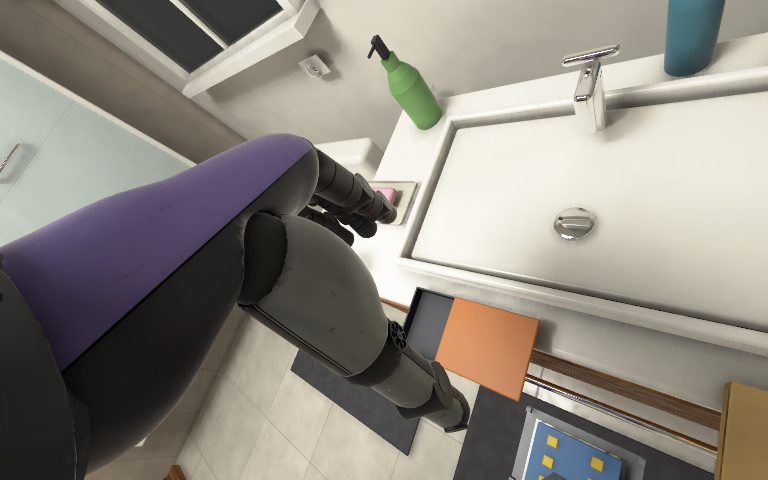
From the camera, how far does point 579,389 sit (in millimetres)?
1081

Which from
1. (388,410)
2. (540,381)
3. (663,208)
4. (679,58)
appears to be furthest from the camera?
(388,410)

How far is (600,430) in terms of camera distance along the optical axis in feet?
3.265

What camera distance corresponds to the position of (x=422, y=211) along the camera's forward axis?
69.2 centimetres

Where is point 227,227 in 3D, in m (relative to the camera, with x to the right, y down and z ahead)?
(-0.055, -0.004, 0.110)

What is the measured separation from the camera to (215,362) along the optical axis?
231.2 cm

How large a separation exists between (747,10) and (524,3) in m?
0.426

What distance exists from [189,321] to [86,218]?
0.040 m

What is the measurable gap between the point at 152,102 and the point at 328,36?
1.393 m

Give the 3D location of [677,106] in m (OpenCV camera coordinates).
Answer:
(0.447, -0.203, 0.481)

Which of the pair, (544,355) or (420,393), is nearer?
(420,393)

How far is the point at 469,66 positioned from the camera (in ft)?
3.281

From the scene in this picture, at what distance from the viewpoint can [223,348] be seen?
2.342m

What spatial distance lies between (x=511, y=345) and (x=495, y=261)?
0.144 m

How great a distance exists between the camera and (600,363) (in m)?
0.428

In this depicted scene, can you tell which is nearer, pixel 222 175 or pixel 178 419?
pixel 222 175

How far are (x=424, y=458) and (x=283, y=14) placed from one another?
1684 mm

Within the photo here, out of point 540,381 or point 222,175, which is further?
point 540,381

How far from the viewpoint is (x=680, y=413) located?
636 mm

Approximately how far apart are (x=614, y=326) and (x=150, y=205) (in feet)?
1.747

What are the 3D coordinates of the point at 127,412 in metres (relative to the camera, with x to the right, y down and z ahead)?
(-0.065, 0.043, 0.080)

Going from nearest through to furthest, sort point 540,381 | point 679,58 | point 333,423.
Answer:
point 679,58
point 540,381
point 333,423

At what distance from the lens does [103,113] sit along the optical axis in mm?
1413
